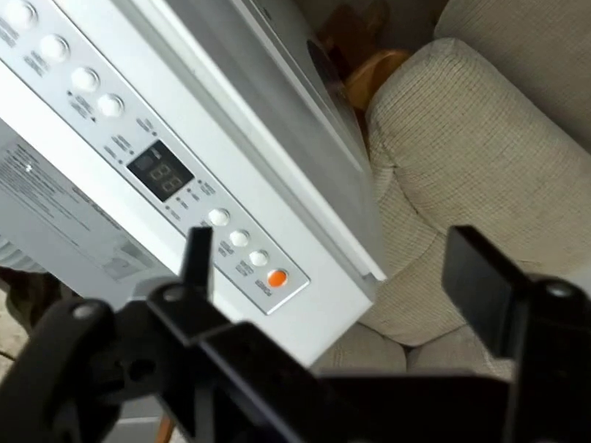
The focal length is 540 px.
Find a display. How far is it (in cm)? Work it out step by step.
Position in the image: (161, 170)
Edge pixels: (142, 152), (179, 190)
Apparent size = √((179 - 142)² + (190 - 152)²) = 53 px
Real size ≈ 3.7 cm
Depth = focal length · real size / apparent size = 540 · 3.7 / 53 = 37.7 cm
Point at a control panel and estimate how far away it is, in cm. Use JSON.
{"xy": [127, 121], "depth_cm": 34.4}
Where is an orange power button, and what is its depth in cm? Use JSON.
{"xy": [277, 278], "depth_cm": 42.6}
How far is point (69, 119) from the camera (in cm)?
33.5
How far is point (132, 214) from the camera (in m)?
0.375
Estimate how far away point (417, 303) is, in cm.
100.0
